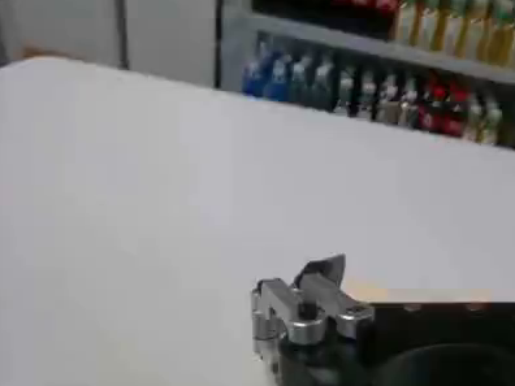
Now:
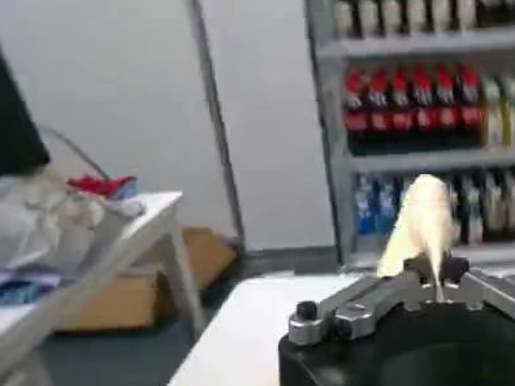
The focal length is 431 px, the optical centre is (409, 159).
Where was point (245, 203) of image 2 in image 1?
[136, 45]
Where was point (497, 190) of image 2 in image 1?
[394, 87]
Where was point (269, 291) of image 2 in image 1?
[76, 72]
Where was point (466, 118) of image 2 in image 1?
[378, 4]
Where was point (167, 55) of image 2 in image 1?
out of view
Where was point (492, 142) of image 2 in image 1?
[399, 37]
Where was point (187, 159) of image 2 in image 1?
out of view
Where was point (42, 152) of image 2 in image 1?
out of view
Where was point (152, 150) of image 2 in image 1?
out of view
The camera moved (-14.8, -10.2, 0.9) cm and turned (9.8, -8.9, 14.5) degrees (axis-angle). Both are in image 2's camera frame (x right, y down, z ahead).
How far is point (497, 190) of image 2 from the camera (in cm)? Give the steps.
Match in image 1: (394, 87)
Lens distortion: small
Corrected for the turn = (394, 87) rotated by (-9.8, 8.9, -14.5) degrees = (452, 158)
Parallax in x = 452 - 497 = -45 px
Pixels from centre = 452 - 409 = 43 px
Depth = (focal length * move right - pixels from centre * move ahead) / parallax = (431 * (-14.8) - 43 * 0.9) / (-45) = (-6378.8 - 38.7) / (-45) = -6417.5 / (-45) = 142.6 cm
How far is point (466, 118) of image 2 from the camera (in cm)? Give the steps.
Match in image 1: (378, 4)
Lens distortion: small
Corrected for the turn = (378, 4) rotated by (-9.8, 8.9, -14.5) degrees = (417, 87)
Parallax in x = 417 - 466 = -49 px
Pixels from centre = 417 - 409 = 8 px
Depth = (focal length * move right - pixels from centre * move ahead) / parallax = (431 * (-14.8) - 8 * 0.9) / (-49) = (-6378.8 - 7.2) / (-49) = -6386 / (-49) = 130.3 cm
